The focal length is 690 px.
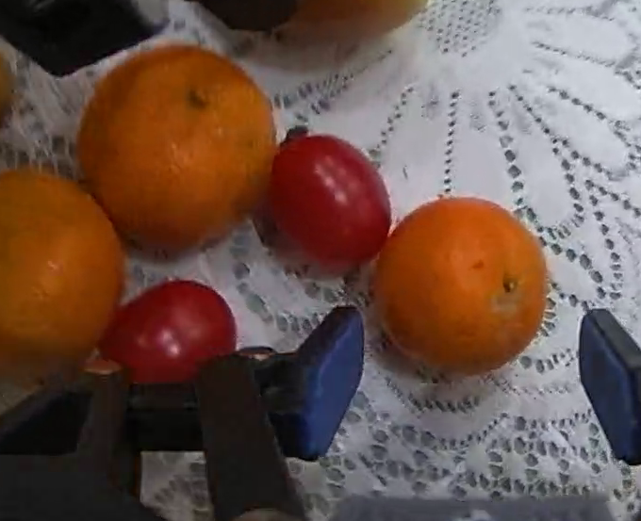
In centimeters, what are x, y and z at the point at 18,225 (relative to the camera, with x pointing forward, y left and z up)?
(13.3, 6.1, 0.5)

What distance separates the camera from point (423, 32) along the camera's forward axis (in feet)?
0.704

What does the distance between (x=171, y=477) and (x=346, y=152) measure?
0.299ft

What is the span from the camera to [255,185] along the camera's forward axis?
0.160 metres

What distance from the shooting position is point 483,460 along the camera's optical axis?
18.7cm

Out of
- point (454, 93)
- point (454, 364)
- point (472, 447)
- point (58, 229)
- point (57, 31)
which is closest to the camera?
point (57, 31)

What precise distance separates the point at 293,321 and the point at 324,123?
0.057 metres

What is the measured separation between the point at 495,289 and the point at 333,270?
41mm

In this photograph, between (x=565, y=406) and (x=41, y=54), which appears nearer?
(x=41, y=54)

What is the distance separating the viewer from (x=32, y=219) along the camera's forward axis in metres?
0.135

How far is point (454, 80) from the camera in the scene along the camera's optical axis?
0.705ft

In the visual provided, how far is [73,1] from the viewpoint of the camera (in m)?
0.082

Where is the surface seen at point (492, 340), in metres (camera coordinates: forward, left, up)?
(0.161, -0.039, -0.019)

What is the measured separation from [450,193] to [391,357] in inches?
2.06

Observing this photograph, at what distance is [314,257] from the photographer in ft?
0.576

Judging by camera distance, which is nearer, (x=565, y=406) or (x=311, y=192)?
(x=311, y=192)

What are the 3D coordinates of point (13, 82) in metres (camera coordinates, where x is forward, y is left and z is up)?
(0.178, 0.087, 0.045)

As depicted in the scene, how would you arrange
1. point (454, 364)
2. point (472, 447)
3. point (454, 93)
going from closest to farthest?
point (454, 364)
point (472, 447)
point (454, 93)

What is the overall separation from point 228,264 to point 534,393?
3.69 inches

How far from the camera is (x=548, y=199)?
213 millimetres

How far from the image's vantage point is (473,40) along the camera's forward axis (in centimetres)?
22.1

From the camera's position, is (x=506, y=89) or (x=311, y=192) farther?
(x=506, y=89)

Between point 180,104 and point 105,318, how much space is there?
0.158 ft
